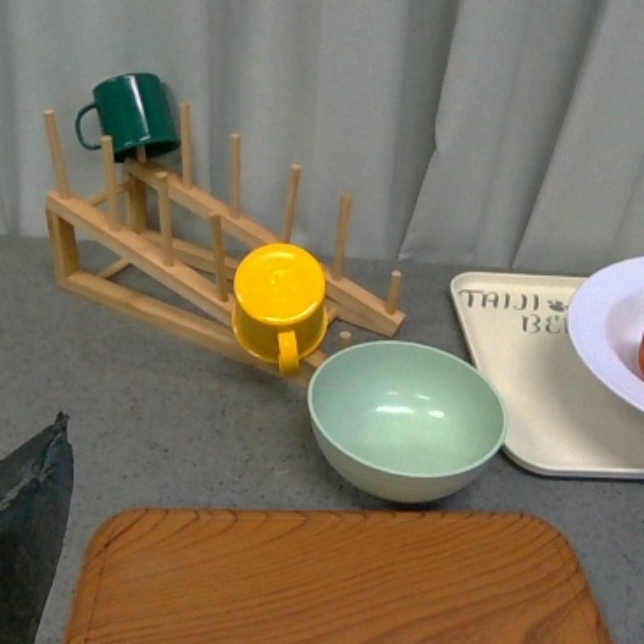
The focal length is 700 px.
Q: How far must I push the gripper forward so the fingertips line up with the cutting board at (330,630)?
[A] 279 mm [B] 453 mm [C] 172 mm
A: C
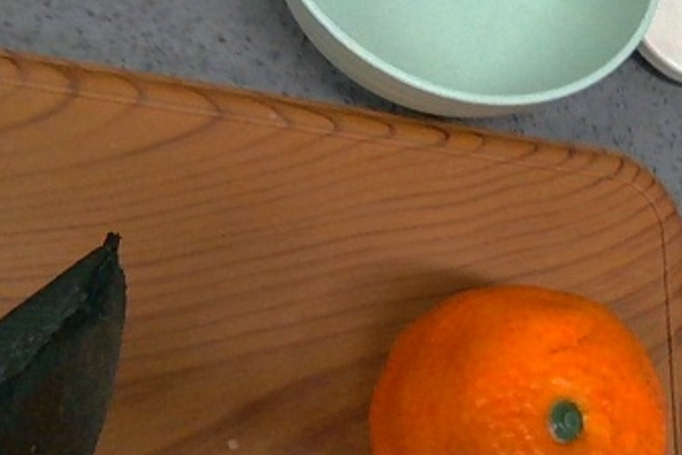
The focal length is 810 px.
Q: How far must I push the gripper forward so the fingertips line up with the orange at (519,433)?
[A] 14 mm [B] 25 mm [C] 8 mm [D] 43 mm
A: D
